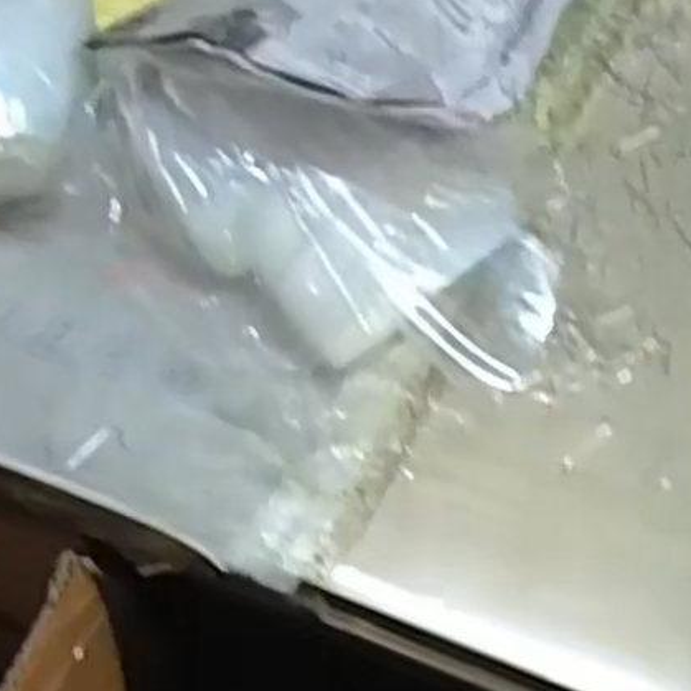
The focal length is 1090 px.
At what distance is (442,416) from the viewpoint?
0.493 metres

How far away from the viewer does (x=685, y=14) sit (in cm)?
65.4

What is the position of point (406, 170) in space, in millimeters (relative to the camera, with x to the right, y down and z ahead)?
(32, -86, 563)

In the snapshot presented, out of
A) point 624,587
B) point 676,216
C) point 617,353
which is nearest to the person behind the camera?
point 624,587

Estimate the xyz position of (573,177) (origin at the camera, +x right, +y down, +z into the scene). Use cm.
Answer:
(12.0, -8.7, 58.1)

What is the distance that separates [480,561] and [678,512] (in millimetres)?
90

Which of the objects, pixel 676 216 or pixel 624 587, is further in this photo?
pixel 676 216

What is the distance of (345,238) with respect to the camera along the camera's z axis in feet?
1.738

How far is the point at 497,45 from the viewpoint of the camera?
63.7cm

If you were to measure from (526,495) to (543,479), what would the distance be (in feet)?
0.035

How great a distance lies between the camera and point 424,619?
441mm

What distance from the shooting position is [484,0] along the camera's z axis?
0.656 meters

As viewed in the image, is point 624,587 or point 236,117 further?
point 236,117

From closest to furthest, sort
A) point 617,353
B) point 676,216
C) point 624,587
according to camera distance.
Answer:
point 624,587
point 617,353
point 676,216

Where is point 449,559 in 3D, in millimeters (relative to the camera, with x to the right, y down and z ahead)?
(44, 91, 456)

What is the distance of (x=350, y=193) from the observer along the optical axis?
1.793ft

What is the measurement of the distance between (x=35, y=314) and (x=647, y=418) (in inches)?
11.60

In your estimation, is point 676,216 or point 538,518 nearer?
point 538,518

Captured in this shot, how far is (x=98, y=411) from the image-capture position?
0.502 metres

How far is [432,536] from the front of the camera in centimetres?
46.2

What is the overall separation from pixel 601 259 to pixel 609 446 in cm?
11.1

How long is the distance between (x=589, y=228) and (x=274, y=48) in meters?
0.178

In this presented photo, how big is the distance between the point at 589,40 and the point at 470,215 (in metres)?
0.163
